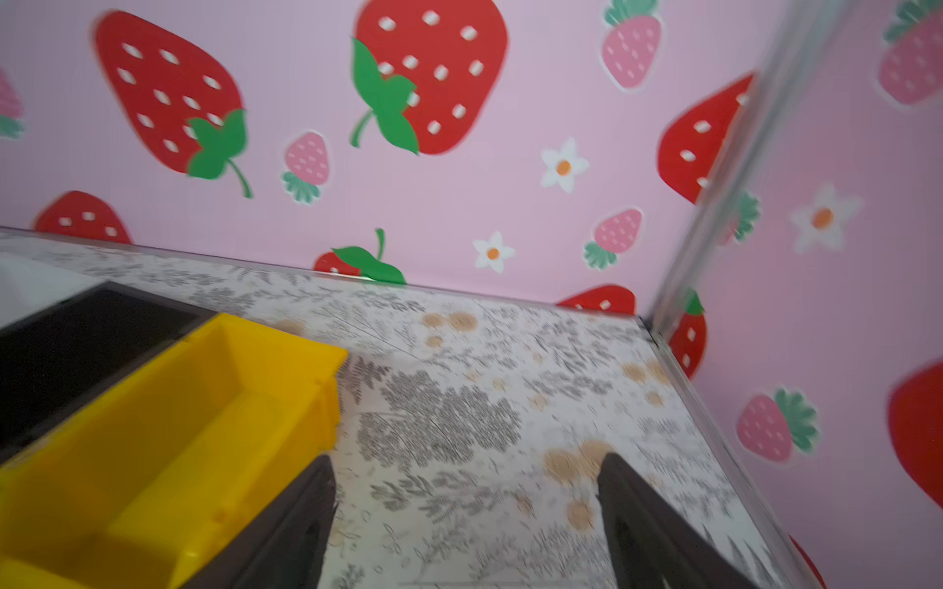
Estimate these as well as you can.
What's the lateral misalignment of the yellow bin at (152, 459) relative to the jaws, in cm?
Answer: left 23.0 cm
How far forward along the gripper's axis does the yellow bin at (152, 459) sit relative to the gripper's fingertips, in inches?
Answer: roughly 3.9 in
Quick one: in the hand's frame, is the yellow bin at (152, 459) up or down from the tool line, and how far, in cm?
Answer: down 12.4 cm
